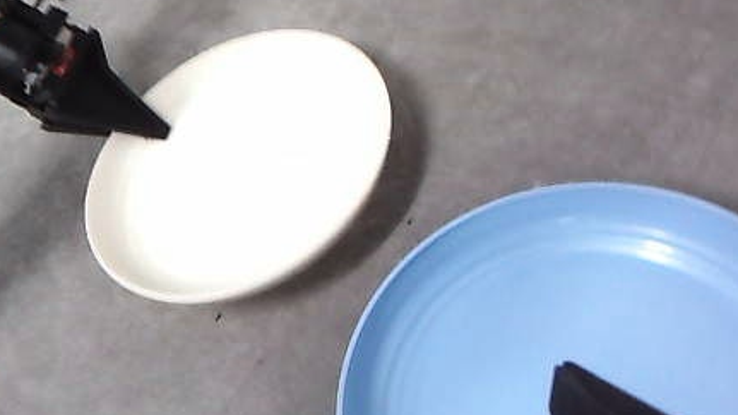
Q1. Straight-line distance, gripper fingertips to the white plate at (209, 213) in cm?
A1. 35.0 cm

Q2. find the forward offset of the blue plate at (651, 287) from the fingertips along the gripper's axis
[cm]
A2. 19.0 cm

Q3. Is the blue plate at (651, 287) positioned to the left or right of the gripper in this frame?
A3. right

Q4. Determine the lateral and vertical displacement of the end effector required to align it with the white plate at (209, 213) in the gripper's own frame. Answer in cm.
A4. 3.5 cm to the left, 10.4 cm down

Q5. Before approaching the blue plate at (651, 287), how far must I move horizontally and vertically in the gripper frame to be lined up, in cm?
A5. 16.3 cm to the right, 8.0 cm down

